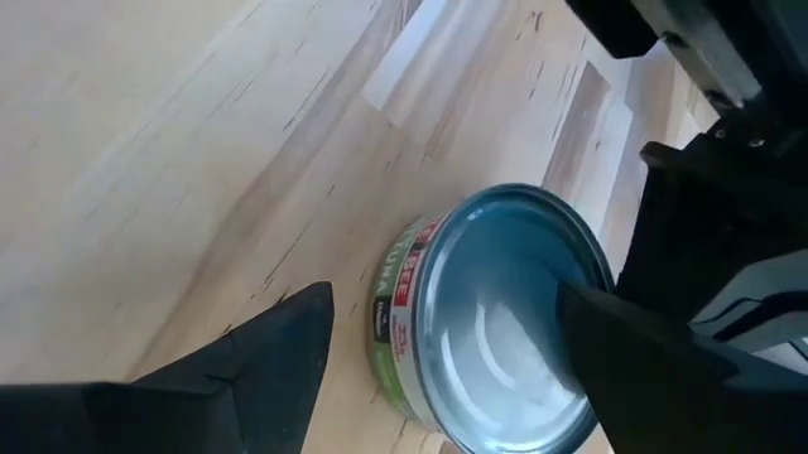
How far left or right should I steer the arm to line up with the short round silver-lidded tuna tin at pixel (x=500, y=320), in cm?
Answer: 1.5 centimeters to the right, approximately.
